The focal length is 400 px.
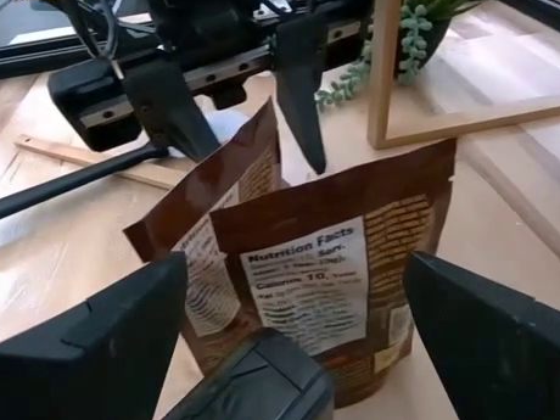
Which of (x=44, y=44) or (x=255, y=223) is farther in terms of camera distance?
(x=44, y=44)

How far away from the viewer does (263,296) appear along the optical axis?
5.47 inches

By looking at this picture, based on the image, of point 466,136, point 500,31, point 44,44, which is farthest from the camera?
point 44,44

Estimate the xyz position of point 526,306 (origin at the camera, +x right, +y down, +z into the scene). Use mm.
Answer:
(46, 18, 76)

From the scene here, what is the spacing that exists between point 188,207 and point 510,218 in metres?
0.228

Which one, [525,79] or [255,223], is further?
[525,79]

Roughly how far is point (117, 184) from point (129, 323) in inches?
11.16

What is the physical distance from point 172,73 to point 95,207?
0.164 meters

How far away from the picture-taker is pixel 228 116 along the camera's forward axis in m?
0.385

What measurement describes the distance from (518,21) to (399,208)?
492 mm

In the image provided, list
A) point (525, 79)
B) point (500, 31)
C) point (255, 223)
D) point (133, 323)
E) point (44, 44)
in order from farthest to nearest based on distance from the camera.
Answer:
point (44, 44) → point (500, 31) → point (525, 79) → point (255, 223) → point (133, 323)

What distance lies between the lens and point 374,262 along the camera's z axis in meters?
0.138

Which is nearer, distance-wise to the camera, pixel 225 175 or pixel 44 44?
pixel 225 175

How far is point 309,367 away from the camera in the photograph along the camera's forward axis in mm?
122

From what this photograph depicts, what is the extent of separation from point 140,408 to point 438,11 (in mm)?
397

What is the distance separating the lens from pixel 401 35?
14.42 inches

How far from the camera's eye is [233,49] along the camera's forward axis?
0.218 meters

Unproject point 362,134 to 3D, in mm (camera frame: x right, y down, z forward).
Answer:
(71, -65, 348)

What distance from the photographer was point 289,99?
197 mm

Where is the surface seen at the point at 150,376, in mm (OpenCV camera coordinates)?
(-27, 34, 80)

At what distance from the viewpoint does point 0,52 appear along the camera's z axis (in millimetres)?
537

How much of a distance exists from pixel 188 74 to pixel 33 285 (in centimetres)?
17.3

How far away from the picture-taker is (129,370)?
7.0cm
